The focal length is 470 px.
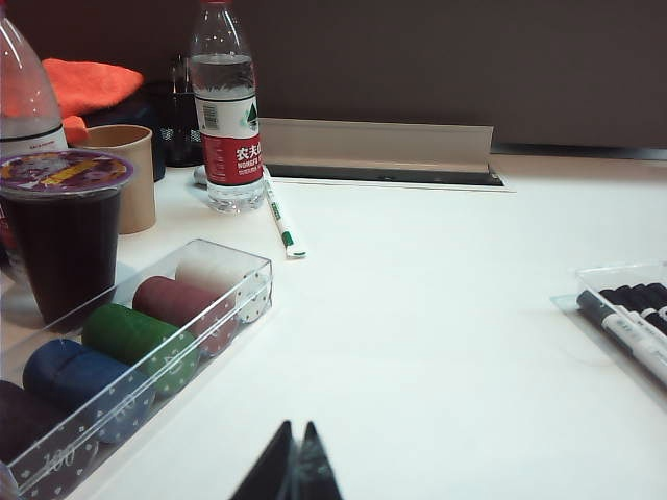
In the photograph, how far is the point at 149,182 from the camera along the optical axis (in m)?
0.494

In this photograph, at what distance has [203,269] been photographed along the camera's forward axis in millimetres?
360

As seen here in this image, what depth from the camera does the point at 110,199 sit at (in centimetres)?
33.3

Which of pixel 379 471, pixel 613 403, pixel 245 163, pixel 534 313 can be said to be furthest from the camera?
pixel 245 163

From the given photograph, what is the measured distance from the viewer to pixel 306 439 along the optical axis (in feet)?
0.892

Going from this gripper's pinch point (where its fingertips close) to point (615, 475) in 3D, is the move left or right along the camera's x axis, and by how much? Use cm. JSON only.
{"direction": "right", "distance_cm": 15.7}

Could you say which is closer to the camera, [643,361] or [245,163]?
[643,361]

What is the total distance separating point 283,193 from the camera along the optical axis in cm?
59.2

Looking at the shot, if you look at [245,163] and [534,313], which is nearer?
[534,313]

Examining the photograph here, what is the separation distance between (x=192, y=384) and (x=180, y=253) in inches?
4.58

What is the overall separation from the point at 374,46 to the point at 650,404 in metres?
0.548

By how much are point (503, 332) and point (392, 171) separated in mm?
357

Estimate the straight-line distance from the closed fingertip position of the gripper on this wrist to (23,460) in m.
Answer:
0.178

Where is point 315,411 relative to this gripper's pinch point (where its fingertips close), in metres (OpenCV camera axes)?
(-0.007, 0.060, 0.194)

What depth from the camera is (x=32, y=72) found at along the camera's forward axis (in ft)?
1.175

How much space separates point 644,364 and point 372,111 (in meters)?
0.507

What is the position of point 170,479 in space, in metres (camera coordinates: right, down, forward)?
(-0.089, 0.119, 0.247)

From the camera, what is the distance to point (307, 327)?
36.1 cm

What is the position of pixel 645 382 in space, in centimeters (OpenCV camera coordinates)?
(20.4, 8.8, 31.9)

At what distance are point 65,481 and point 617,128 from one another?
0.777 metres

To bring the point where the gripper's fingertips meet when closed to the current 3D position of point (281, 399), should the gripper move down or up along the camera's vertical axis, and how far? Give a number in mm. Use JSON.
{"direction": "down", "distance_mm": 55}

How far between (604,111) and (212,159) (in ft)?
1.846

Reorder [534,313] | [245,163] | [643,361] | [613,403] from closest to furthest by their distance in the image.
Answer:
[613,403] → [643,361] → [534,313] → [245,163]

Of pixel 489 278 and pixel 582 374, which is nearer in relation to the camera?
pixel 582 374

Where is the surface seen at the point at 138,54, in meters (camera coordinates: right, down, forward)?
(-0.296, -0.285, 0.690)

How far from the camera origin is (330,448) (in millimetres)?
267

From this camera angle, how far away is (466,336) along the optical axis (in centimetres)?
35.6
